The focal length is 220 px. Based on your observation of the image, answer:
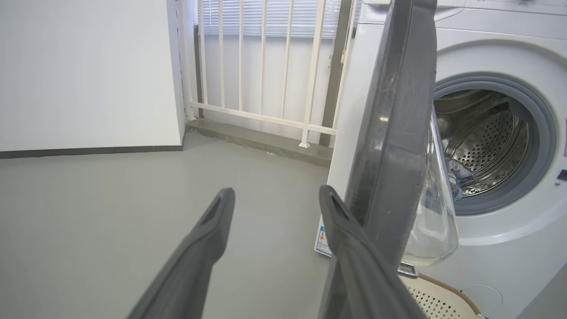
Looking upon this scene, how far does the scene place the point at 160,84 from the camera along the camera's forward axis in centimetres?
122.9

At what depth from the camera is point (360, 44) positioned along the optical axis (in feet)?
1.491

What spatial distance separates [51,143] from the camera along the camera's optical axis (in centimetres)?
118.5

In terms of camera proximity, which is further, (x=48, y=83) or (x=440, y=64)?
(x=48, y=83)

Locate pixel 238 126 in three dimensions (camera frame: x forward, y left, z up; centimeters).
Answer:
(162.7, 33.0, 20.8)

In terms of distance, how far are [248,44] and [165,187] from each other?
954mm

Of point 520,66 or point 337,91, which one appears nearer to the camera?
point 520,66

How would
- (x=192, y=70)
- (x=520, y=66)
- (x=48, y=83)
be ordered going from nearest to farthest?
(x=520, y=66) < (x=48, y=83) < (x=192, y=70)

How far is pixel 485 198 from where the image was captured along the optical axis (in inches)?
19.09

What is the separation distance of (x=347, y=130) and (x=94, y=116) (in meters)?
1.406

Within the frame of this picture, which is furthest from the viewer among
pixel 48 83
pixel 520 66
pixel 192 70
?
pixel 192 70

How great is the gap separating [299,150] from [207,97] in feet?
2.591

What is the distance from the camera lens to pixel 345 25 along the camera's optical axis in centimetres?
116.0

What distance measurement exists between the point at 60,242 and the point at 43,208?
0.265 meters

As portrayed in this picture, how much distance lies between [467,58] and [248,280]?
746mm

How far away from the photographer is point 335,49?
1.210 meters

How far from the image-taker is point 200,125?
163.8cm

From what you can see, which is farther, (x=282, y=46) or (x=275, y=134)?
(x=275, y=134)

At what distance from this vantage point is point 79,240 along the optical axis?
0.687 meters

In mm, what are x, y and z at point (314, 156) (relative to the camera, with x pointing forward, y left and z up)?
(1322, -193, -17)

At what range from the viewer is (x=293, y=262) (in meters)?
0.694

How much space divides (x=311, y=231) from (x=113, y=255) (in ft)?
2.160

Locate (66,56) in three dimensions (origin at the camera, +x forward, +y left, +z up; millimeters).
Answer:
(1049, 1104, 497)
